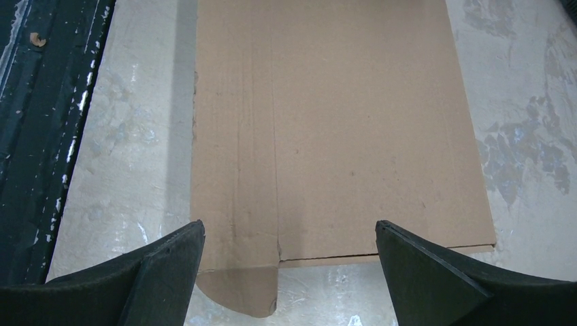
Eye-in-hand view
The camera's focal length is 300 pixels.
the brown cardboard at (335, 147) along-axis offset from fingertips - 8 cm
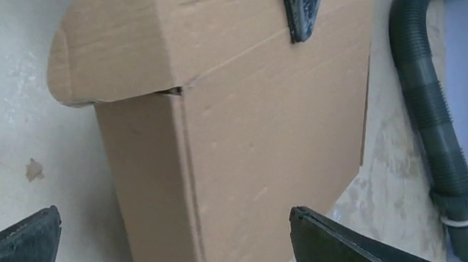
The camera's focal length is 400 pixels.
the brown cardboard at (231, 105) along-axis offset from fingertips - 7 cm
